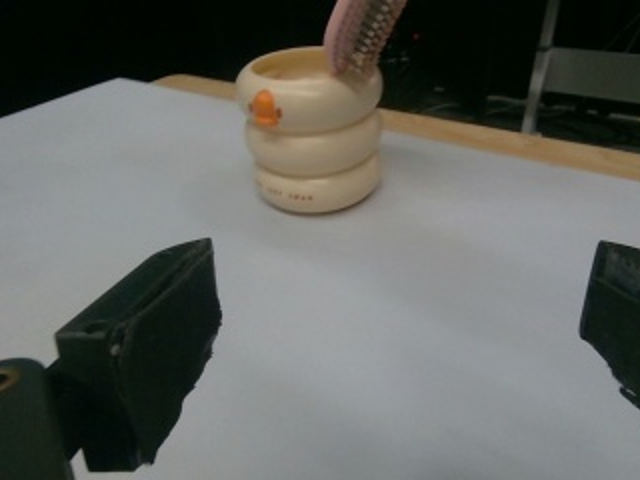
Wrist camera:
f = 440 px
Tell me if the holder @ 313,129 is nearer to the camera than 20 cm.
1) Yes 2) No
2

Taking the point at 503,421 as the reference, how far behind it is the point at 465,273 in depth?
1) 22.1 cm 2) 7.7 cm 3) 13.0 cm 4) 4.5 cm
2

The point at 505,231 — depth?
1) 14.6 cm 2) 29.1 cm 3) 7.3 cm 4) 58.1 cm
2

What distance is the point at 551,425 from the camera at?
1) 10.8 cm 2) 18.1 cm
2

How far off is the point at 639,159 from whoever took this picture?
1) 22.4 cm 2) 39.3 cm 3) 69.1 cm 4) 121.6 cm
2

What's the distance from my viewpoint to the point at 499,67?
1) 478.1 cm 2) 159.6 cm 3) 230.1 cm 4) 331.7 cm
2

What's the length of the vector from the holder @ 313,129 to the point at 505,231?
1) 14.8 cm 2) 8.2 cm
1

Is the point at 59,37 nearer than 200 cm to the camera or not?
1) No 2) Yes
2

